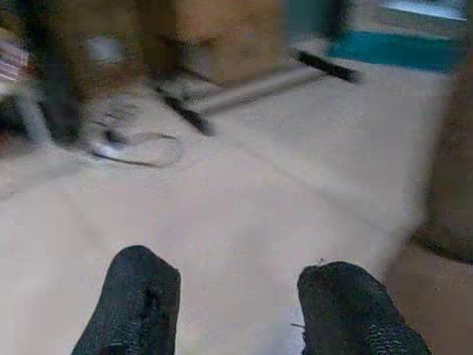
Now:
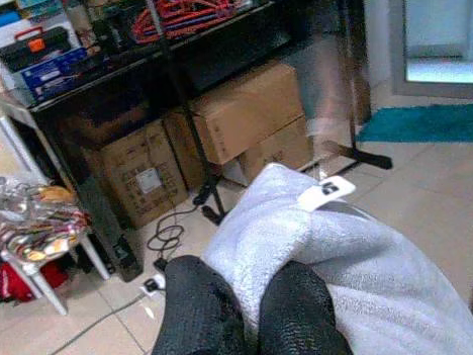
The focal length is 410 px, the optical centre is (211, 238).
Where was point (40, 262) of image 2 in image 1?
out of view
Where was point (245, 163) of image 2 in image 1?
[213, 51]
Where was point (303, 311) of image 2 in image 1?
on the gripper
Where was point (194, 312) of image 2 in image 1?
on the gripper
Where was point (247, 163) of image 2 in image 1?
[215, 51]
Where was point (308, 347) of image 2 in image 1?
on the gripper
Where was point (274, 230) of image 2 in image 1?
out of view
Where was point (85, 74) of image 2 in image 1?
out of view
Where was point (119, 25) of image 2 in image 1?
out of view
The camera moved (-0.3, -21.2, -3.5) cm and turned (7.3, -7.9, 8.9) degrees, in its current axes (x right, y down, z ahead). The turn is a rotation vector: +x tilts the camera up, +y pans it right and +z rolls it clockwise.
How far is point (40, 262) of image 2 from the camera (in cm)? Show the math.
Match in image 1: out of view, so can't triangulate
Estimated depth: about 133.8 cm
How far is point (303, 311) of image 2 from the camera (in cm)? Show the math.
Match in image 1: it moves with the camera, so can't triangulate
Estimated depth: about 6.9 cm
